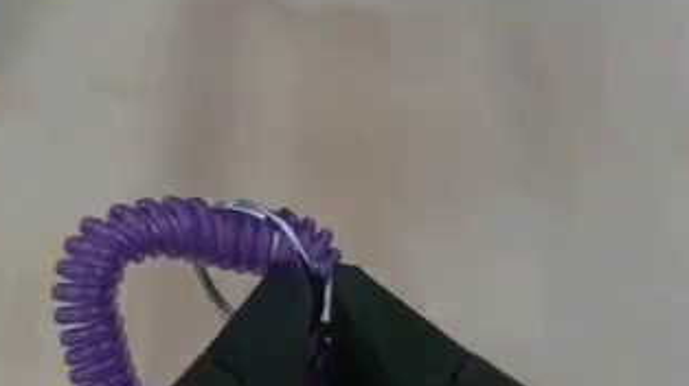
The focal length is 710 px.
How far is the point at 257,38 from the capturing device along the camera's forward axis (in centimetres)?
26.2

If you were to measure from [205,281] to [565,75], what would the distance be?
13.1 cm

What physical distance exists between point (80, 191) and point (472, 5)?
5.98 inches

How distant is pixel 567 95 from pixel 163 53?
14.4 cm

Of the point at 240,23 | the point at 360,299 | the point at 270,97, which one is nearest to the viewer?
the point at 360,299

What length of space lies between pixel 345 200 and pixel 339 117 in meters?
0.033

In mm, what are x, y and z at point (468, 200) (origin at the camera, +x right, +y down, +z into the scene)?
(35, 2, 216)

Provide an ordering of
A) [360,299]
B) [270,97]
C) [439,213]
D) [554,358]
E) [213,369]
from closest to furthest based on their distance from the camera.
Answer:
[213,369], [360,299], [554,358], [439,213], [270,97]

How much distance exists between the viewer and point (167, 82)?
25.6 cm

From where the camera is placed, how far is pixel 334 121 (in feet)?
0.779

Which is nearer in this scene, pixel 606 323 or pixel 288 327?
pixel 288 327

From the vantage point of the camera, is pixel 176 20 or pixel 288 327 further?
pixel 176 20

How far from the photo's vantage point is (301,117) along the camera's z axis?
0.239 m

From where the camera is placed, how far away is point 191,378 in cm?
6.9

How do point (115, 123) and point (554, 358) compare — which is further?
point (115, 123)

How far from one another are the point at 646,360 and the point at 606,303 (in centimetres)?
1.7

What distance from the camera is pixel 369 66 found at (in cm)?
24.8

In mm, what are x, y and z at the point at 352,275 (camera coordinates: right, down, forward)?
(1, 12, 102)

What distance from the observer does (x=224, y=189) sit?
228 mm

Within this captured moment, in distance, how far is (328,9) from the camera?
26.5 centimetres

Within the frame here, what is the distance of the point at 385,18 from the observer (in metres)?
0.259

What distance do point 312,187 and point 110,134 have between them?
0.258 ft

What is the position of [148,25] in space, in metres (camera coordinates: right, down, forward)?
(-0.078, -0.067, 0.274)
